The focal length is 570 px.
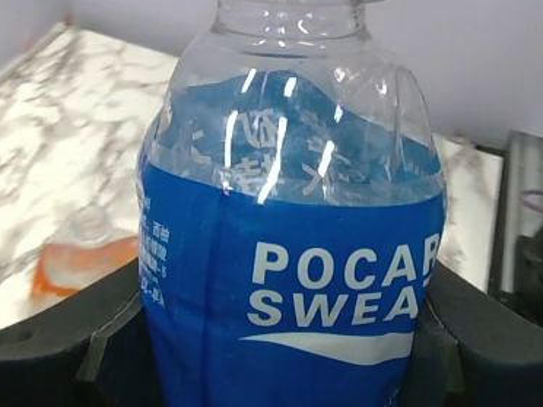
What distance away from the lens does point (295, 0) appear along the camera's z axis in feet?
0.286

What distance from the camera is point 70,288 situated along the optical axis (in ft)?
1.518

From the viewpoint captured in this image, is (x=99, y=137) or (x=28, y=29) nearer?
(x=99, y=137)

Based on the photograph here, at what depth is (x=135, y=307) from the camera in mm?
91

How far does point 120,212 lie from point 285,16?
631 millimetres

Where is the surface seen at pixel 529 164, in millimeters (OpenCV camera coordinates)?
(375, -56, 802)

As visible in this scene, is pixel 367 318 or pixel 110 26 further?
pixel 110 26

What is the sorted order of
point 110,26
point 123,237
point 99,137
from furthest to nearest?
1. point 110,26
2. point 99,137
3. point 123,237

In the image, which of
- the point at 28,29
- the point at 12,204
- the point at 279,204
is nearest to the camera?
the point at 279,204

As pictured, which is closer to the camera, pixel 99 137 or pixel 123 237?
pixel 123 237

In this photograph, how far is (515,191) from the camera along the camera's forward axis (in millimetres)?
758

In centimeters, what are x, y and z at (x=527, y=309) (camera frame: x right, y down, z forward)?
(28.1, 11.7, 61.6)

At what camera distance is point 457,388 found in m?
0.061

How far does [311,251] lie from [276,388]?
24 millimetres

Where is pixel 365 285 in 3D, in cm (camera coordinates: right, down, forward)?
(1.4, 1.2, 8.5)

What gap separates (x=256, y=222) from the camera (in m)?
0.080

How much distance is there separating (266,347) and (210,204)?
0.023 metres

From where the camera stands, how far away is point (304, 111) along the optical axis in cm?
8.4

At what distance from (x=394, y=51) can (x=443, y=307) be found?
776 millimetres

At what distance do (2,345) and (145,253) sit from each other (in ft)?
0.082

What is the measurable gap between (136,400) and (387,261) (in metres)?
0.042

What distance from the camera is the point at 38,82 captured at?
2.745 ft

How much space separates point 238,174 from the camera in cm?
8.2
